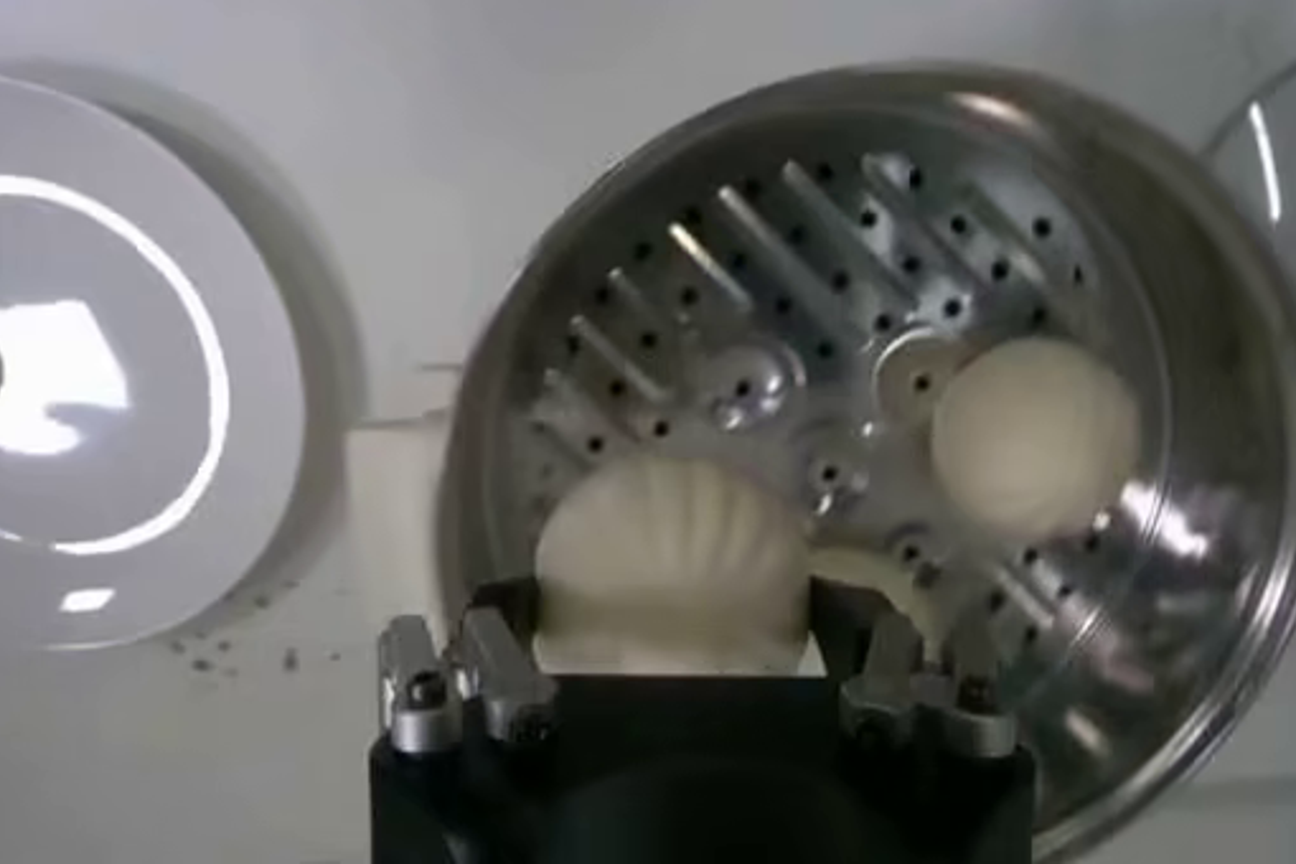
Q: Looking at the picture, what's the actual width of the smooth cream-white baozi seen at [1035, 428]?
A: ~7.5 centimeters.
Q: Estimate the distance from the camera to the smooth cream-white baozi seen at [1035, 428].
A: ~30.4 centimeters.
